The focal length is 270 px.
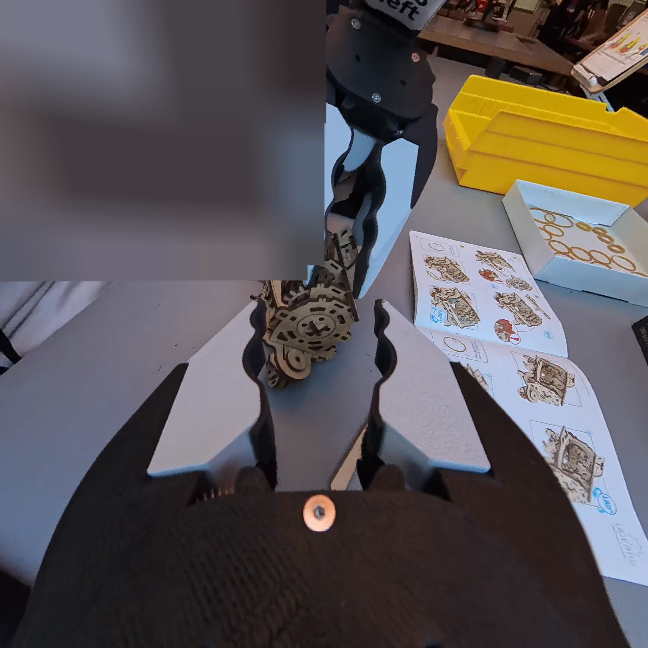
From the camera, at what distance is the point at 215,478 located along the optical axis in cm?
6.3

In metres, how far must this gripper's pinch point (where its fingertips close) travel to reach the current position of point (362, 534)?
0.12

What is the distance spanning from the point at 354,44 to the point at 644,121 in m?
0.59

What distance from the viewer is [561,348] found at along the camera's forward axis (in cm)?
24.9

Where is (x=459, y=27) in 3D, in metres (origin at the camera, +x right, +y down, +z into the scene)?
(0.788, -1.731, 1.586)

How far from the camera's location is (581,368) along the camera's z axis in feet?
0.80

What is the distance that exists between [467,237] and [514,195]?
12.2 centimetres

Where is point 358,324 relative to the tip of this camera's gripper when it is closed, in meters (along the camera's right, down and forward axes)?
(0.032, 0.014, 0.087)

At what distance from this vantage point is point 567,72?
1229 mm

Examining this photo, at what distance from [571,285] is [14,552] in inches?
19.20

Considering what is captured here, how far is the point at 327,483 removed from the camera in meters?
0.16

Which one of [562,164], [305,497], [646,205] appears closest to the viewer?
[305,497]

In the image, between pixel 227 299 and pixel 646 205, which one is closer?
pixel 227 299

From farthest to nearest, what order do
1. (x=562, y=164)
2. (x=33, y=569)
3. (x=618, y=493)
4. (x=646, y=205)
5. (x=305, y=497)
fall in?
(x=646, y=205) > (x=562, y=164) > (x=618, y=493) > (x=33, y=569) > (x=305, y=497)

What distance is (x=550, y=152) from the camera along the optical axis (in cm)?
37.7

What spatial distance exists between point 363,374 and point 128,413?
160 mm

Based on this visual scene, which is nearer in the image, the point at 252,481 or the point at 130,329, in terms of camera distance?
the point at 252,481

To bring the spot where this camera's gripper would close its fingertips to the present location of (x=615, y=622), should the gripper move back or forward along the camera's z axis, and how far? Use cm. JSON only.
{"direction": "back", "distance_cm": 11.2}

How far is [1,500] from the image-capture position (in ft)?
0.46

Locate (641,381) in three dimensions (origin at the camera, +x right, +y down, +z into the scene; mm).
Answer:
(283, 51, 243)

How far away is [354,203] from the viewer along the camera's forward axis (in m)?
0.22

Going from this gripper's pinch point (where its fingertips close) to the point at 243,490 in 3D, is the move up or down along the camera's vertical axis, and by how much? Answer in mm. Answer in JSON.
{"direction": "down", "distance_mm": 48}

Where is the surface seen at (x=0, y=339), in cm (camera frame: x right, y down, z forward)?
(-23.0, 1.1, 19.3)

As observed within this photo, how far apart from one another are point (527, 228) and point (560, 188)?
129 mm

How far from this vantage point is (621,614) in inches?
5.67

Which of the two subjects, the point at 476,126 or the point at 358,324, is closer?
the point at 358,324

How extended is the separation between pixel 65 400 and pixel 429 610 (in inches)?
8.73
